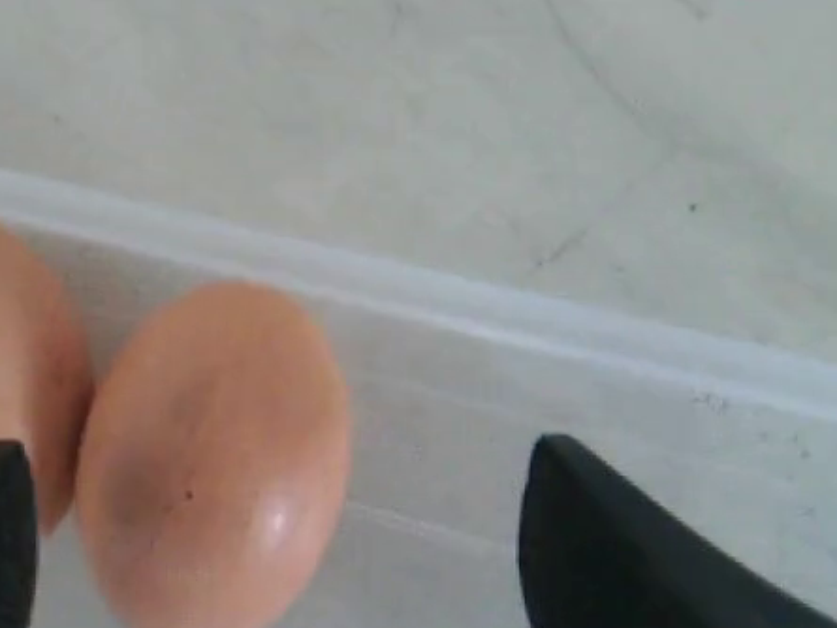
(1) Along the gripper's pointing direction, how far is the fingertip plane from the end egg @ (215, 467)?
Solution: 0.9 cm
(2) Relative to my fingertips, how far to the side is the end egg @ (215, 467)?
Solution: left by 0.9 cm
